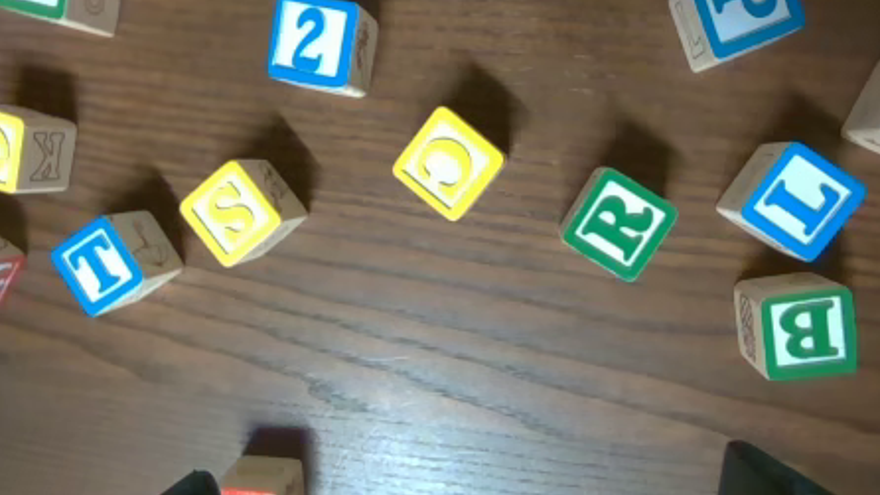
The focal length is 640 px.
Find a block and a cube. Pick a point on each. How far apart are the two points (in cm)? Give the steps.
Block: at (794, 198), depth ≈ 21.1 cm
Cube: at (736, 8), depth ≈ 20.4 cm
Offset across the image ≈ 6.4 cm
Depth offset = 21.1 − 20.4 = 0.7 cm
Total distance = √(offset across the image² + depth offset²) = √(6.4² + 0.7²) = 6.4 cm
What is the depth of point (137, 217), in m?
0.261
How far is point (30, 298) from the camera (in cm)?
28.8
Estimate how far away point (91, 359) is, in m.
0.289
